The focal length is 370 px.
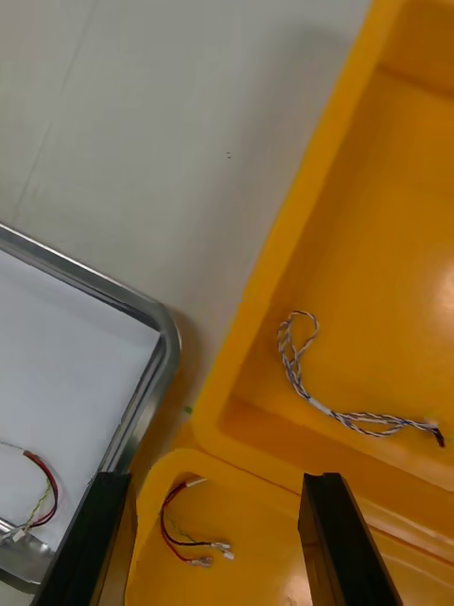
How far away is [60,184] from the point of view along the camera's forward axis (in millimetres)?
292

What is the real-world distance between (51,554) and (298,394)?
249mm

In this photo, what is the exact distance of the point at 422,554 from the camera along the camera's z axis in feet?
0.755

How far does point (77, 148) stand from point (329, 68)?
199 mm

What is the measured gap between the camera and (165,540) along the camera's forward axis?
1.008 ft

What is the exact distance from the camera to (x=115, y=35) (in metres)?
0.279

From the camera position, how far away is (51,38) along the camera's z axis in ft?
0.926

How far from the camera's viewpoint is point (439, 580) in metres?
0.231

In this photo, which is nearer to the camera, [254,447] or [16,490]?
[254,447]

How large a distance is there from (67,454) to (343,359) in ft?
0.781

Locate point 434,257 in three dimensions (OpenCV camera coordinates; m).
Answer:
(0.161, -0.034, 0.276)

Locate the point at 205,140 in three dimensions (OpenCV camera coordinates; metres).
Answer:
(-0.010, -0.123, 0.281)

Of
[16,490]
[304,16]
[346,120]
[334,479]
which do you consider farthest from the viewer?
[16,490]

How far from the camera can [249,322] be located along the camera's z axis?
0.223 metres

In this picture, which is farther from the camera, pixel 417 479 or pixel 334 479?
pixel 417 479

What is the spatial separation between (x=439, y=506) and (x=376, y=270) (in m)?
0.174

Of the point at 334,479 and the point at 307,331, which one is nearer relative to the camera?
the point at 334,479

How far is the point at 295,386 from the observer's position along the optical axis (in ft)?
0.937

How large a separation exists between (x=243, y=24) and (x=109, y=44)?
10.2 centimetres

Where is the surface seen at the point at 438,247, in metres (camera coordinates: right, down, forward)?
(0.163, -0.041, 0.275)

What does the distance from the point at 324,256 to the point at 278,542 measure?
0.767 feet

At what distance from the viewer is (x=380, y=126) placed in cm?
27.2

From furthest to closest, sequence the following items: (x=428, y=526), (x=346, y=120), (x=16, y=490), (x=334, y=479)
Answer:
(x=16, y=490), (x=428, y=526), (x=346, y=120), (x=334, y=479)
